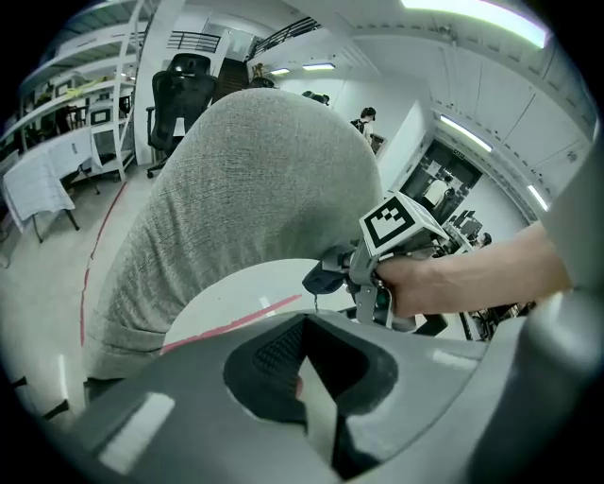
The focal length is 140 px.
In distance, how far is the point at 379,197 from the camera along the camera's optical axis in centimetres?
23.8

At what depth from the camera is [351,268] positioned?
178 millimetres

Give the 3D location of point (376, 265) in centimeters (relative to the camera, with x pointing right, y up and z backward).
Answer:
(8.4, -2.3, -15.6)

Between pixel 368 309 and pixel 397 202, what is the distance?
132 millimetres

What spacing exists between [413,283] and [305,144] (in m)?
0.213

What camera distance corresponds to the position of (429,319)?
21.5cm

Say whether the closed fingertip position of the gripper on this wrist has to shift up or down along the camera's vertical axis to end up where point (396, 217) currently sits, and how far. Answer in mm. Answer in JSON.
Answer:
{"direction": "up", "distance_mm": 83}

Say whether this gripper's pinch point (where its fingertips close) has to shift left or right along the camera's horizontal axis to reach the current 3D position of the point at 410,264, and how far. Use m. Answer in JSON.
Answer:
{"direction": "right", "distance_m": 0.108}

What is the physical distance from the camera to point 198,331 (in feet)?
1.656

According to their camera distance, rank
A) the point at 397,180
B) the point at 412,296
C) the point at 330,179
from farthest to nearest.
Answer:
the point at 397,180 > the point at 330,179 > the point at 412,296

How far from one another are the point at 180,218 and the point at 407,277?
245mm

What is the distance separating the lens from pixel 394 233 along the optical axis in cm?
13.7

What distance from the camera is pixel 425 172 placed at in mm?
3387

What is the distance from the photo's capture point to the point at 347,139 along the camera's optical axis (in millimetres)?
180

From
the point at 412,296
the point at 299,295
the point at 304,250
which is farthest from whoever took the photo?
the point at 299,295

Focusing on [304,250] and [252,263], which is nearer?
[252,263]

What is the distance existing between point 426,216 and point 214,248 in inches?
10.51

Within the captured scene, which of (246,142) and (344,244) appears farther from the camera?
(344,244)

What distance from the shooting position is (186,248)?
0.441ft

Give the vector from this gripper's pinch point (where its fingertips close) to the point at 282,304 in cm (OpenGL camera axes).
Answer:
(-12.6, -27.4, -63.7)

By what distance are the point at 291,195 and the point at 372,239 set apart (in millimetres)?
127

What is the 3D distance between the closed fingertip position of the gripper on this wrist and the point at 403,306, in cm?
11.0

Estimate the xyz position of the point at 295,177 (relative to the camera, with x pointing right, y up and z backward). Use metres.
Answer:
(-0.012, 0.095, -0.189)

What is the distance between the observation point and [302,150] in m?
0.170

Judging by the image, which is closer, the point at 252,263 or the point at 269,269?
the point at 252,263

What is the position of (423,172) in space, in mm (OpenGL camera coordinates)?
(3735, 2285, -3427)

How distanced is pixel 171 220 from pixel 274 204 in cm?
13.0
